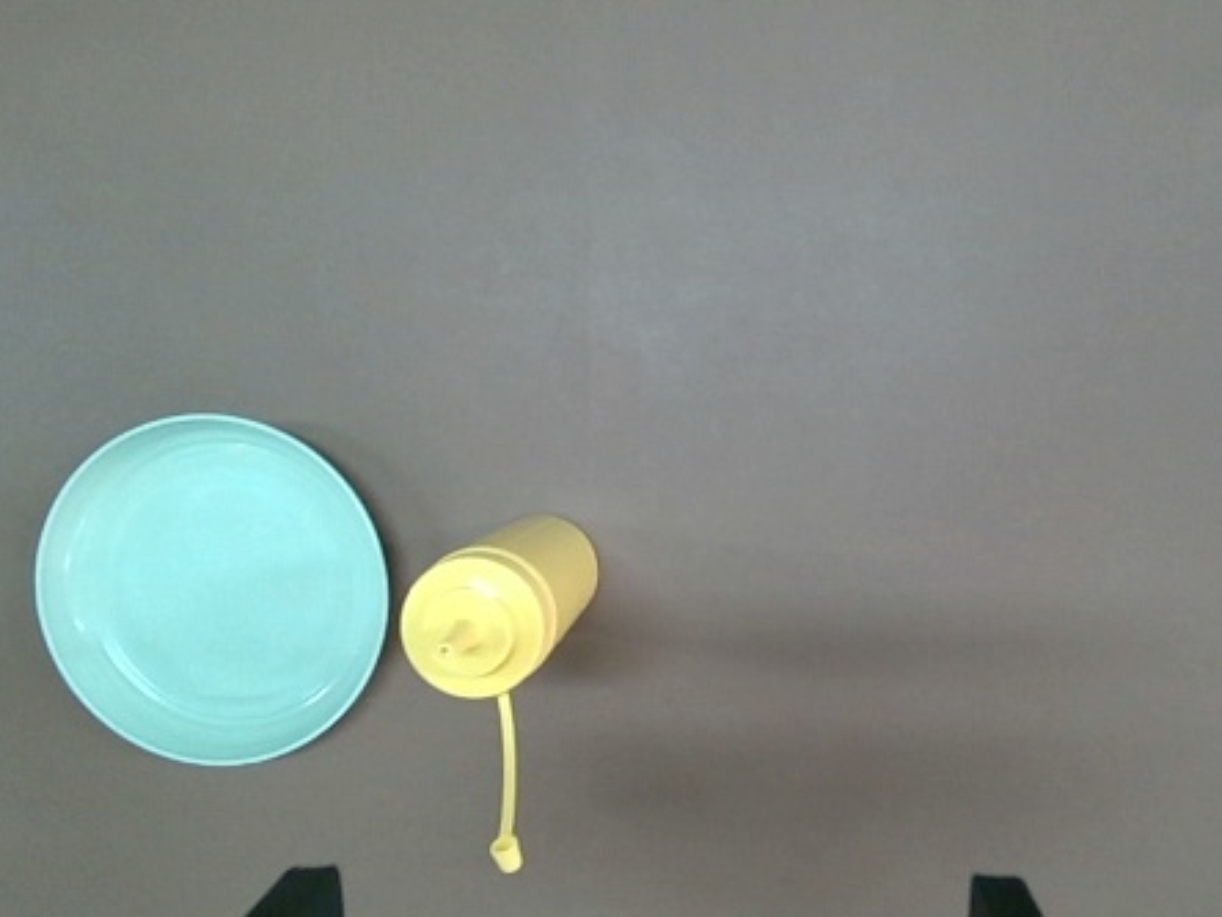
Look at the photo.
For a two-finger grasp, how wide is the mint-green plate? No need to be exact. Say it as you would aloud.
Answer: One hundred ninety-eight millimetres
